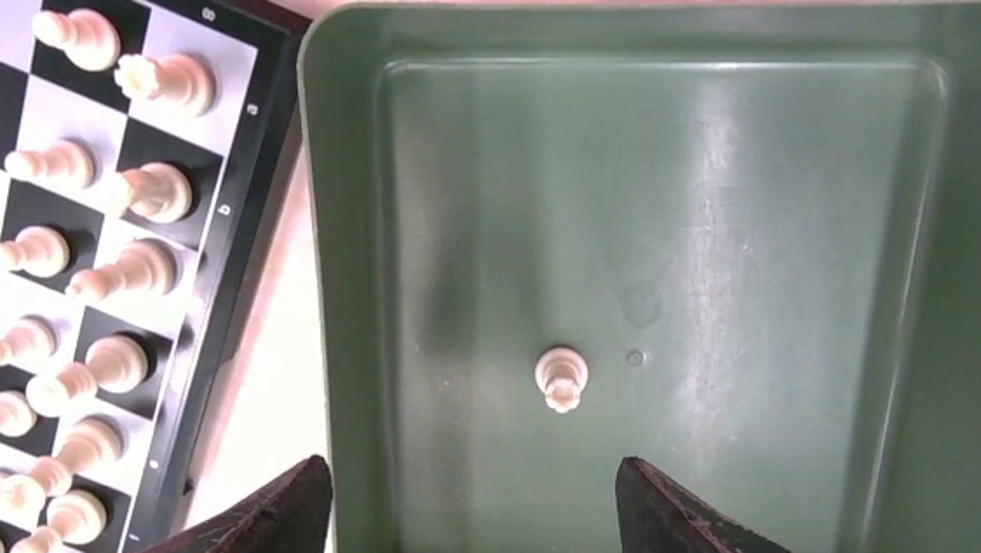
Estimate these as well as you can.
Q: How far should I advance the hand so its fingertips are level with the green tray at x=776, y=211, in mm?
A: 99 mm
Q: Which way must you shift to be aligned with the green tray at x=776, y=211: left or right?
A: right
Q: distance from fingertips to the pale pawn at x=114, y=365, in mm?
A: 139 mm
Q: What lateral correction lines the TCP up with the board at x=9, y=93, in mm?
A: 143 mm to the left
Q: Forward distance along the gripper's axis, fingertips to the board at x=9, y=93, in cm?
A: 11.9 cm
